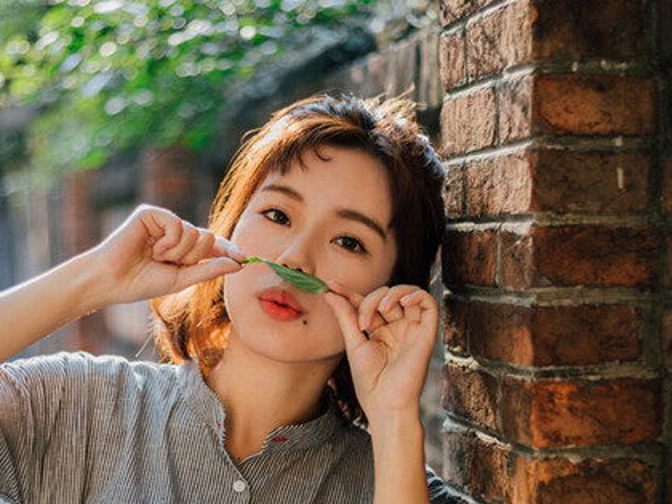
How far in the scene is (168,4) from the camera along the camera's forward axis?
329 centimetres

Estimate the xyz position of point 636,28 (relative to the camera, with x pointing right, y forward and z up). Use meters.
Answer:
(0.48, 1.53, 0.36)

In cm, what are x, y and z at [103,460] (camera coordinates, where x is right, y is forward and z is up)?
(-49, 191, -44)

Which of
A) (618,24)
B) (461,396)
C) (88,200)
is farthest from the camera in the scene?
(88,200)

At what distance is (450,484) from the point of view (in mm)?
1940

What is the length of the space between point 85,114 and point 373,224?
314cm

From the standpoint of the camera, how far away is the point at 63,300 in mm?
1772

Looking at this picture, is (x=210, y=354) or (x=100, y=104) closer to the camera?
(x=210, y=354)

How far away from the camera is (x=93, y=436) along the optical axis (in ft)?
6.29

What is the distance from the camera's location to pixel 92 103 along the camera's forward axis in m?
4.18

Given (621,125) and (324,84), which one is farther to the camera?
(324,84)

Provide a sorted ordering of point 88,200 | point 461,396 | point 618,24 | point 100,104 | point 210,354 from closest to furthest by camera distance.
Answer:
1. point 618,24
2. point 461,396
3. point 210,354
4. point 100,104
5. point 88,200

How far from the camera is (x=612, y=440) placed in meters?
1.53

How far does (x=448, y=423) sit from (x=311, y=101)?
0.81 m

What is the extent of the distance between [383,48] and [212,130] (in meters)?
1.38

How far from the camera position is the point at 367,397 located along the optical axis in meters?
1.84

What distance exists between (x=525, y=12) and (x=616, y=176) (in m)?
0.30

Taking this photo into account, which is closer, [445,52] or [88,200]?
[445,52]

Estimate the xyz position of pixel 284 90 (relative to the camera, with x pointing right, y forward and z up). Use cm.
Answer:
(-23, 414, 71)

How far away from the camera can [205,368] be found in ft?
7.02

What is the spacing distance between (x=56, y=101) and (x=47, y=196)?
489cm

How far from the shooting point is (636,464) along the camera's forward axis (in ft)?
5.05

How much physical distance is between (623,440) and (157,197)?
5.19 m
